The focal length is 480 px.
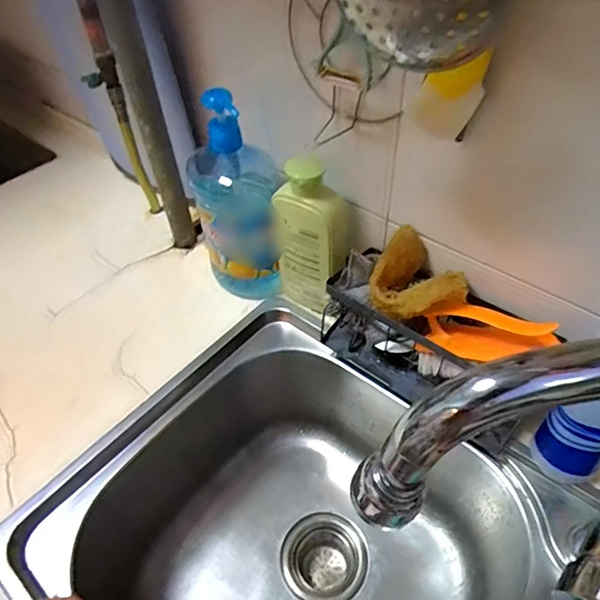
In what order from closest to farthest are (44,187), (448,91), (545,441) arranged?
(448,91) < (545,441) < (44,187)

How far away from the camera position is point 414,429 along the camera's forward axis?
0.206 m

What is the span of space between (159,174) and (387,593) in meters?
0.608

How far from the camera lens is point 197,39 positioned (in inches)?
23.71

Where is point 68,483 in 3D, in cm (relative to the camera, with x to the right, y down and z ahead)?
(-24.1, 19.1, 50.1)

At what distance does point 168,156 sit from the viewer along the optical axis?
636 mm

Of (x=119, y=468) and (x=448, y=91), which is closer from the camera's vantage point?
(x=448, y=91)

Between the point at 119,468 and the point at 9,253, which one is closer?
the point at 119,468

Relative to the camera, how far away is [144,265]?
703mm

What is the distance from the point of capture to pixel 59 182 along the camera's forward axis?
87.2 centimetres

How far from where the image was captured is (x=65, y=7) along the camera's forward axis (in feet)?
2.278

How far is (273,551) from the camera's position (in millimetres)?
639

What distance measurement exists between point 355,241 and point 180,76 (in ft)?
1.005

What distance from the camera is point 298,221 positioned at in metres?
0.543

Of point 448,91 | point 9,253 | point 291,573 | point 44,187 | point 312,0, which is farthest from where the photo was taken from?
point 44,187

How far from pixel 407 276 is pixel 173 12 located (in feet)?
1.337

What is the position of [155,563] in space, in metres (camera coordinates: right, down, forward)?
(-0.183, 0.334, 0.610)

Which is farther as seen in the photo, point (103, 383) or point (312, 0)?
point (103, 383)

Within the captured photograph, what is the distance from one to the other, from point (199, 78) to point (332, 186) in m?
0.258

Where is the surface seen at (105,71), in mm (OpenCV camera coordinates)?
(-245, -287, 604)

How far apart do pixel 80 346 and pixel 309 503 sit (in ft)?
1.275

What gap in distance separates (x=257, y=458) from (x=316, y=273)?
293mm

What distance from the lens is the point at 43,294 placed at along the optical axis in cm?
66.7
